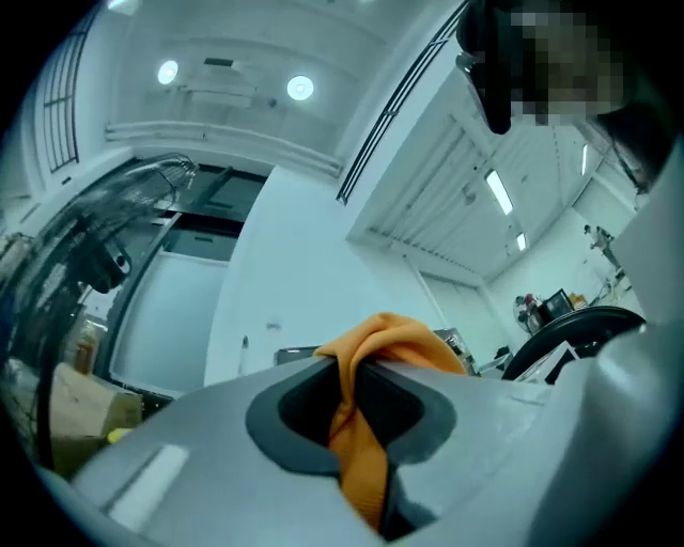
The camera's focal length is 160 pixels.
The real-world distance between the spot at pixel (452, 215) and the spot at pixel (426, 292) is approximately 1.43 m.
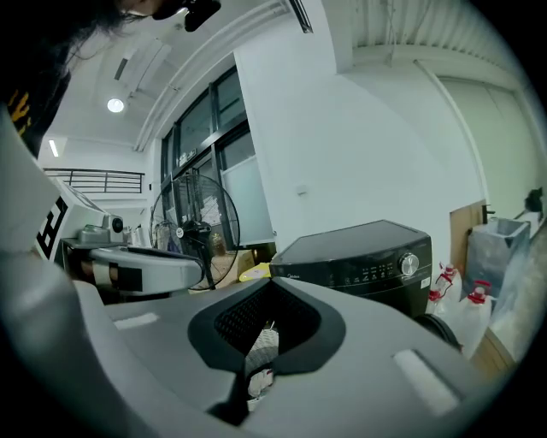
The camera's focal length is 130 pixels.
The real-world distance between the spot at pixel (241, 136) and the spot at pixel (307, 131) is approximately 1.25 m.
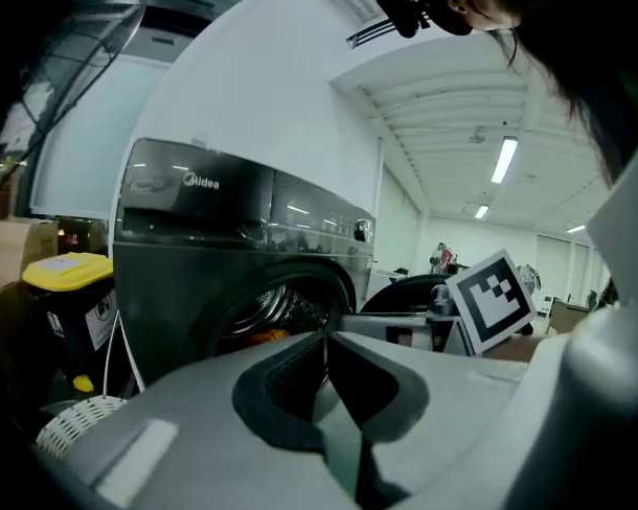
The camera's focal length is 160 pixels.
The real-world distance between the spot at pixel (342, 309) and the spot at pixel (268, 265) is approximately 0.30 m.
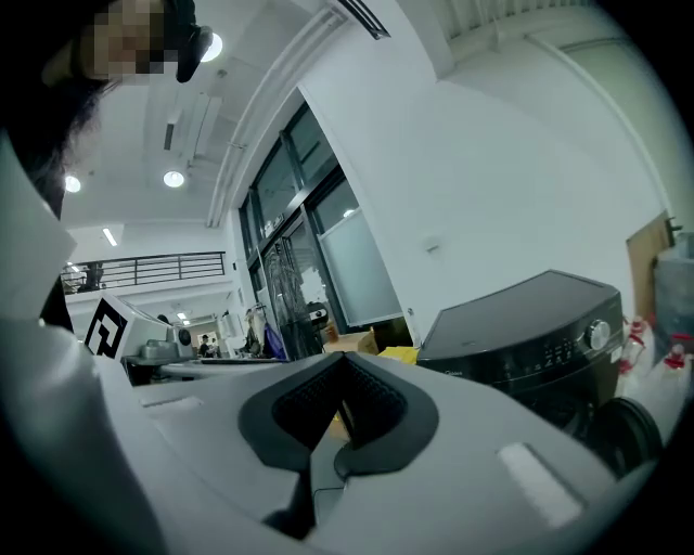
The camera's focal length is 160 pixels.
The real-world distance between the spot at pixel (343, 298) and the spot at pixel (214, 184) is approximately 4.54 m.
